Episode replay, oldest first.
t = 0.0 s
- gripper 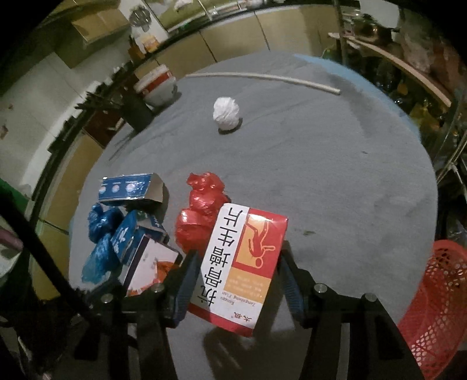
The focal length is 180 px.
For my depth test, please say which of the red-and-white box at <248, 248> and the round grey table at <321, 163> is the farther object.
Ranking the red-and-white box at <248, 248> and the round grey table at <321, 163> by depth, the farther comes out as the round grey table.
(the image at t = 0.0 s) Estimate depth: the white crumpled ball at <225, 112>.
The white crumpled ball at <225, 112> sits 24.8 centimeters from the camera.
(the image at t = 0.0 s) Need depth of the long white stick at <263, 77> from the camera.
The long white stick at <263, 77> has a depth from the camera of 32.2 centimeters.
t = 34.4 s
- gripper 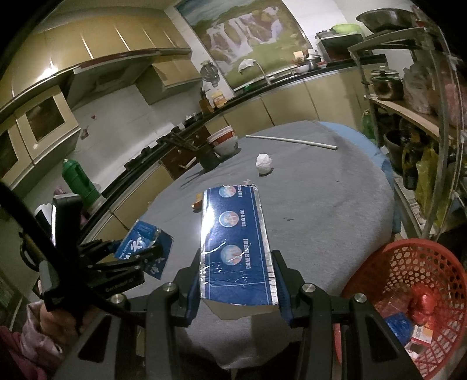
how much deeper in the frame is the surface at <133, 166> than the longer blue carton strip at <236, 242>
The surface at <133, 166> is more remote from the camera than the longer blue carton strip at <236, 242> by 97.3 centimeters.
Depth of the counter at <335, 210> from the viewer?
Measured from the camera, the counter at <335, 210> is 25.6 centimeters away.
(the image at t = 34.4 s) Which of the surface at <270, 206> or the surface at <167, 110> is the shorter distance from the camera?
Weighing the surface at <270, 206> against the surface at <167, 110> for camera distance, the nearer is the surface at <270, 206>.
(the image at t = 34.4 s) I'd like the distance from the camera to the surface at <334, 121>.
The range from the camera to the surface at <334, 121> is 131.0 centimeters.
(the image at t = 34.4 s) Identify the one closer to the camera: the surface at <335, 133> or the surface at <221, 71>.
Of the surface at <335, 133> and the surface at <221, 71>, the camera is closer to the surface at <335, 133>.
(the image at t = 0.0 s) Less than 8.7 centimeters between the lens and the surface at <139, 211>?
No
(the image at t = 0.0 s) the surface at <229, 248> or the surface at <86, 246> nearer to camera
Comparing the surface at <229, 248> with the surface at <86, 246>, the nearer to the camera is the surface at <229, 248>.
